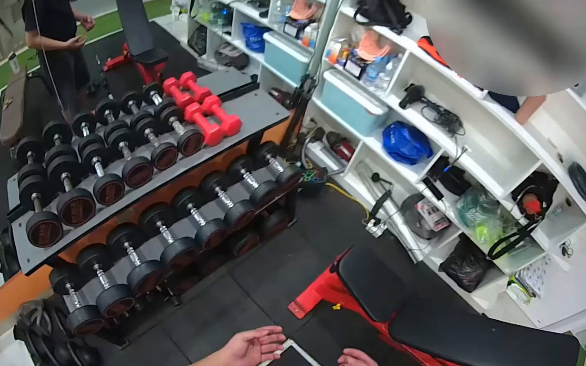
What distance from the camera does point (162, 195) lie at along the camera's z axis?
1.143 meters

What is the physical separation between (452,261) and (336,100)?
130.5 cm

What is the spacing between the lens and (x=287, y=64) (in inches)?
67.51

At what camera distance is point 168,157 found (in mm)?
940

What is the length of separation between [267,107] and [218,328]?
1.158m

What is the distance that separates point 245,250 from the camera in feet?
4.909

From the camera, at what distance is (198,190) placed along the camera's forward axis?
118.8cm

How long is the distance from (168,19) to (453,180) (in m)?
4.009

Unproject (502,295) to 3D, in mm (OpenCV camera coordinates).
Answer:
(1554, 880, 1497)

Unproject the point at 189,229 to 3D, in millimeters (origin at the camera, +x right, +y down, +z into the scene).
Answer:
(-455, 205, 1138)

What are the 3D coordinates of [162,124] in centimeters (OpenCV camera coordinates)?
(-55.6, -24.0, 106.0)

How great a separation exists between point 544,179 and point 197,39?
3.125 m

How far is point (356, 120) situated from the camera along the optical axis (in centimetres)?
159.2

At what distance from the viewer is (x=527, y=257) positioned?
1.132m

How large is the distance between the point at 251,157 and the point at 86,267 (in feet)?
3.151

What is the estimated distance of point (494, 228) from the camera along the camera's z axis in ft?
4.015

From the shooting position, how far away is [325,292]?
4.479 ft

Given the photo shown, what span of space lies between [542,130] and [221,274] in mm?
1944
